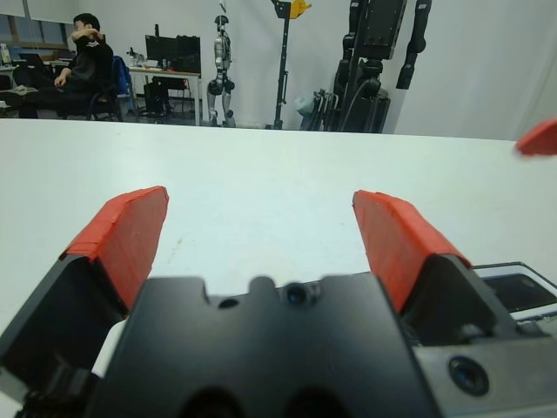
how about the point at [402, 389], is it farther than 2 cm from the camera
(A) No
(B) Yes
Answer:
(B) Yes
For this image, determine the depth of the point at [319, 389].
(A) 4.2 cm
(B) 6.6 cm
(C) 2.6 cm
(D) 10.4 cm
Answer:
(A) 4.2 cm
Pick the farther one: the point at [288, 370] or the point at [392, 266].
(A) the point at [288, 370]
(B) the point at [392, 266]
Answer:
(B) the point at [392, 266]
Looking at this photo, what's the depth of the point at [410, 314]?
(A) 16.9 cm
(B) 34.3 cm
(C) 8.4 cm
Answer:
(C) 8.4 cm
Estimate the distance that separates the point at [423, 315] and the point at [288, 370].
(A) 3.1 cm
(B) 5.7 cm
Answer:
(B) 5.7 cm
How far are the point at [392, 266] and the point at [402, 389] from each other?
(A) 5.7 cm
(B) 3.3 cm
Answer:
(A) 5.7 cm
